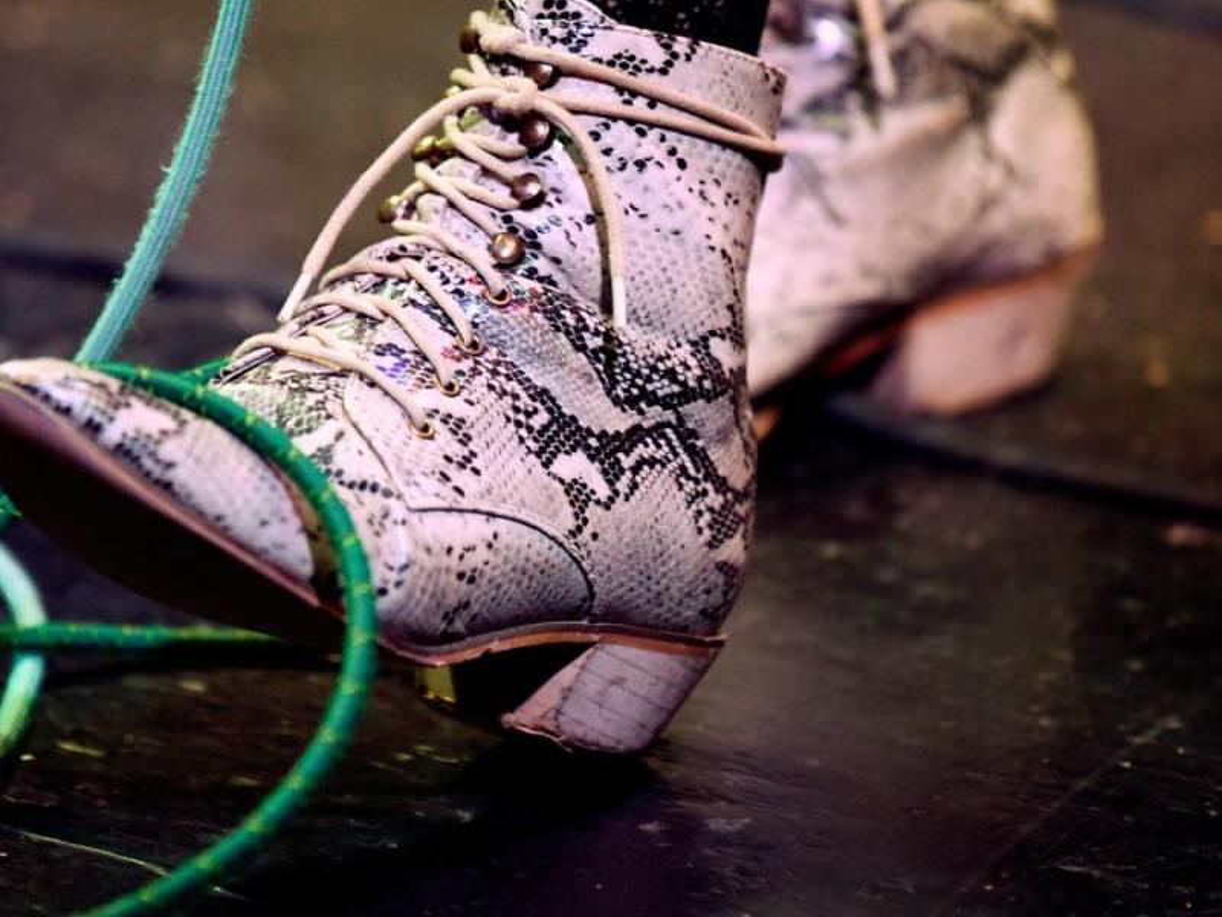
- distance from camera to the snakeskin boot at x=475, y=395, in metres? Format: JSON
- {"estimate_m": 0.705}
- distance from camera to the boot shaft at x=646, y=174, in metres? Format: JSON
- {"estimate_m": 0.737}
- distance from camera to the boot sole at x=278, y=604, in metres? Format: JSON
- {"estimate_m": 0.657}
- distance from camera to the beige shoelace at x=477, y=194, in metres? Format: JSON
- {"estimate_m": 0.730}
